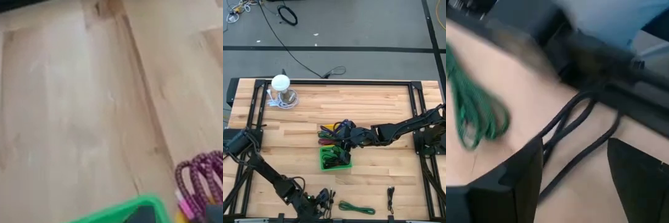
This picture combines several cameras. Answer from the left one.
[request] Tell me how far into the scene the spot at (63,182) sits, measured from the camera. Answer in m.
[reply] 0.303
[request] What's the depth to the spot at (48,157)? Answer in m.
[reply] 0.323
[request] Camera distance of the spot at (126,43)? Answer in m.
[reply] 0.401
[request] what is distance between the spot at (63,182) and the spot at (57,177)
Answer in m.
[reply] 0.007
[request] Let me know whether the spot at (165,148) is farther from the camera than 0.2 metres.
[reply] Yes.
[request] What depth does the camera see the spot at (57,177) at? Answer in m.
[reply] 0.307
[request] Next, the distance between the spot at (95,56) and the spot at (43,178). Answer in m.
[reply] 0.142
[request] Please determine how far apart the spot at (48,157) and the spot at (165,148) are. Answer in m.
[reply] 0.095
